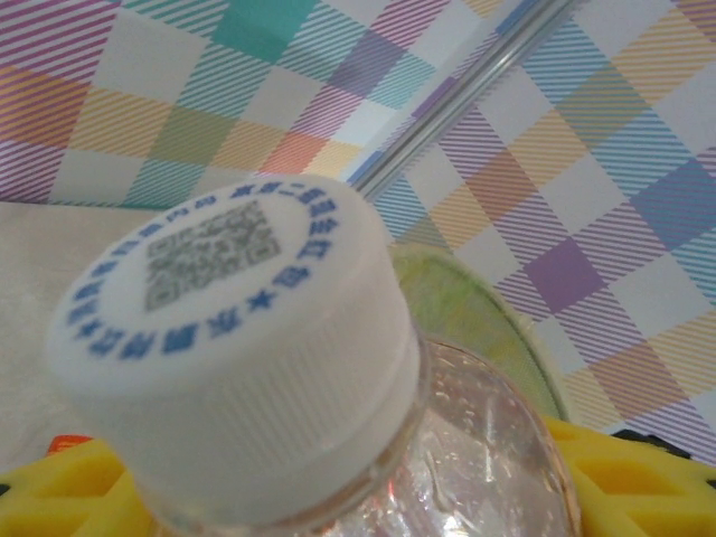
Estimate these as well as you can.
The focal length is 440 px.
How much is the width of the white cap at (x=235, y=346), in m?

That'd be about 0.039 meters.

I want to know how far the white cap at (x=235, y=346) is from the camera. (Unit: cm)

I'd estimate 4.6 centimeters.

